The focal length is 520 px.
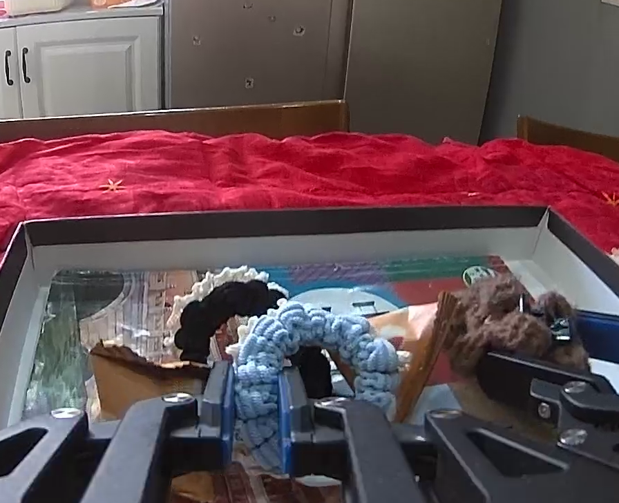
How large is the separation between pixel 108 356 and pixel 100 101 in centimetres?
153.6

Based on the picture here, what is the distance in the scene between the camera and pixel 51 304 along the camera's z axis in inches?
8.89

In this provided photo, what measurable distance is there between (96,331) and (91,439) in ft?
0.47

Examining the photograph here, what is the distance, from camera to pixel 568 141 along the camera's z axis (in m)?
0.67

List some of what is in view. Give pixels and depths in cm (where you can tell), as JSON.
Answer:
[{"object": "brown fuzzy clip", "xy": [510, 321], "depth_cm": 17.5}, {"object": "blue braided ring", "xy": [316, 342]}, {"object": "tan wedge", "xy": [137, 373], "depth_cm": 14.4}, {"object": "black ring", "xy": [220, 307]}, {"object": "red quilt", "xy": [192, 173], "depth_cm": 38.2}]

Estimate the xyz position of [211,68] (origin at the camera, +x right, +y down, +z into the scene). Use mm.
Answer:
(-234, -450, 1187)

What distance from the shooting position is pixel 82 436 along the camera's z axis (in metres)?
0.08

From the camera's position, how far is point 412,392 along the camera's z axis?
178 mm

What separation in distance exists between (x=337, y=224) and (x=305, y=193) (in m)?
0.09

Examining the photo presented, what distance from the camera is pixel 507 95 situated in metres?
1.42

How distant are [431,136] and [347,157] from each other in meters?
1.08

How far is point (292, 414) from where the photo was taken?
0.11 m

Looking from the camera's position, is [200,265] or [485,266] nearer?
[200,265]

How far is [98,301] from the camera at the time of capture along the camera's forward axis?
0.23 m

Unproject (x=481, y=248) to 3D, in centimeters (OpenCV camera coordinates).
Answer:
(10.8, -0.2, 31.0)

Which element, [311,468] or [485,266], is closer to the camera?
[311,468]

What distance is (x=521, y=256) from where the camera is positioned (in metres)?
0.32

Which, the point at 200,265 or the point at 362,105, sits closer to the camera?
the point at 200,265
